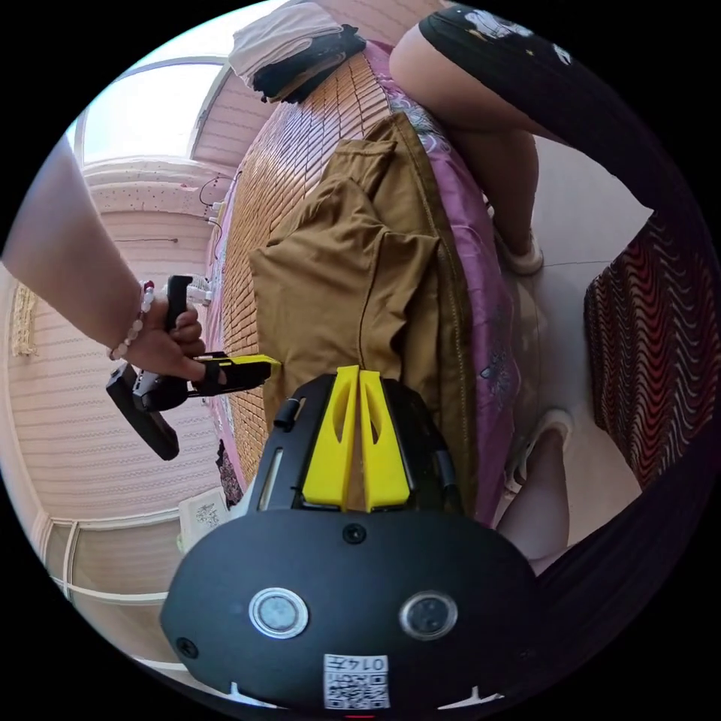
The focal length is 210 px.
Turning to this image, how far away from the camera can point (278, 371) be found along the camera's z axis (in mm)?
251

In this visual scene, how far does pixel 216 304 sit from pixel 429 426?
3.228 ft

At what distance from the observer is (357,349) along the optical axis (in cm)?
15.9

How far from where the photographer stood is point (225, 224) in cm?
70.8

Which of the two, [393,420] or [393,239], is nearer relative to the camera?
[393,420]

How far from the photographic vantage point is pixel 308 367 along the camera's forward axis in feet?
0.691

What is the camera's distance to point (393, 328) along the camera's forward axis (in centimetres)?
12.5

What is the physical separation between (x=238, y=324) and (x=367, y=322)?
17.39 inches

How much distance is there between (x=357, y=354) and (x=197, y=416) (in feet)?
5.960

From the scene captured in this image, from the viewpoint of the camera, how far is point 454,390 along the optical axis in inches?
4.75

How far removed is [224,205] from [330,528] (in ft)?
4.369

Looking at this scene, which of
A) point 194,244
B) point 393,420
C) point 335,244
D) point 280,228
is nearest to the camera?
point 393,420

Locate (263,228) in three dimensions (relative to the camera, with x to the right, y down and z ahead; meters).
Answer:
(-0.184, -0.257, 0.316)

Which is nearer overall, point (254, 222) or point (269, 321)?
point (269, 321)

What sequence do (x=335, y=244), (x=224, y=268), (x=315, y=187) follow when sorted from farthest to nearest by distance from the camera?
1. (x=224, y=268)
2. (x=315, y=187)
3. (x=335, y=244)

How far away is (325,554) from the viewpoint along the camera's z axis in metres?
0.040

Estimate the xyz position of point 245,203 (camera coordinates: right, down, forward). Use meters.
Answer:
(-0.336, -0.471, 0.443)

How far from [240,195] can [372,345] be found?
32.45 inches

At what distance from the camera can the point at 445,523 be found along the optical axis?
46 mm

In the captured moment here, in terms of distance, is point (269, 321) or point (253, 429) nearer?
point (269, 321)

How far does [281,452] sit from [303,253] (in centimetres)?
17.8

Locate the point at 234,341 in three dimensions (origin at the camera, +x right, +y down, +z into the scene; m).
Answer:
(-0.335, -0.070, 0.492)

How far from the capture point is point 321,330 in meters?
0.186
